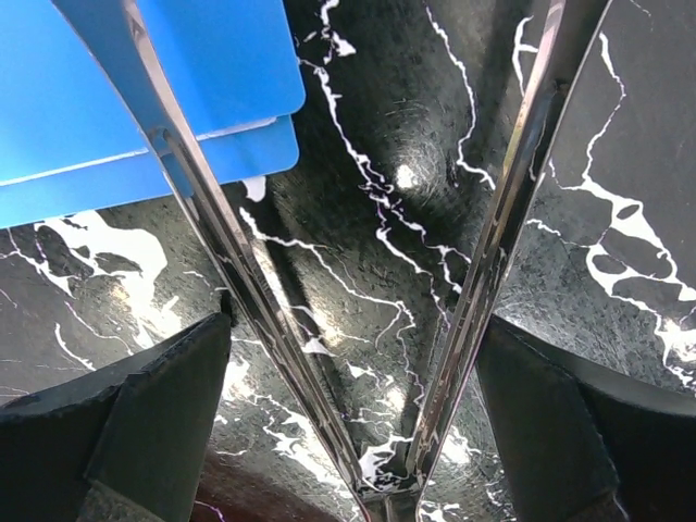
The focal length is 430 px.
**Question:** What's the camera's distance to point x=645, y=73? Tell me briefly.
**Answer:** 4.6 in or so.

**Question:** does point x=451, y=121 exceed 11 in in distance from the camera
**Answer:** no

**Question:** Estimate how far point x=645, y=73 lies from point x=342, y=42 in the physical scene. Tell me briefly.
**Answer:** roughly 3.3 in

**Question:** Point x=293, y=257 — depth? Tell me briefly.
**Answer:** 5.5 in.

**Question:** Point x=59, y=323: less than 8.2 in from camera?
**Answer:** yes

**Question:** Give the depth of point x=454, y=56 relative to the camera. Tell me briefly.
**Answer:** Maybe 4.4 in.

**Question:** Distance, point x=451, y=121 to point x=75, y=430? Tell me briefly.
**Answer:** About 4.4 in.

